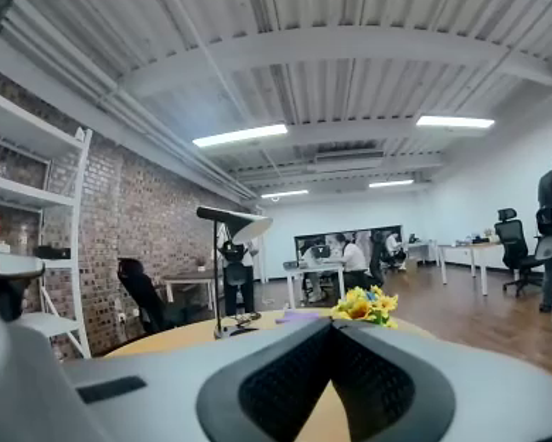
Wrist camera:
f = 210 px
the surface at (x=220, y=173)/the surface at (x=159, y=312) closer to camera: surface at (x=159, y=312)
measured depth of the surface at (x=261, y=221) (m): 0.70
3D distance between the surface at (x=418, y=55) and the surface at (x=355, y=177) (m): 3.96
depth at the surface at (x=487, y=298) (m): 1.88
distance the surface at (x=456, y=162) to the surface at (x=220, y=173) (m): 5.28
the surface at (x=456, y=162) vs the surface at (x=355, y=177) closest: surface at (x=456, y=162)
the surface at (x=418, y=55) depth (from camera) (m): 1.38
